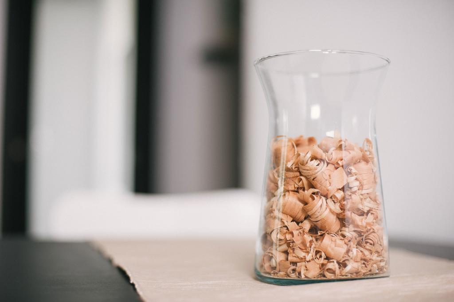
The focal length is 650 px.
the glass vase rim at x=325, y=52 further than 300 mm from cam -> yes
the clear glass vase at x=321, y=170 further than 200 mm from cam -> yes
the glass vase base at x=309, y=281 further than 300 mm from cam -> yes
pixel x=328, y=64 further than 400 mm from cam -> yes
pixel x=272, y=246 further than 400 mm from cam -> yes
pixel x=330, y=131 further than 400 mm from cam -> yes
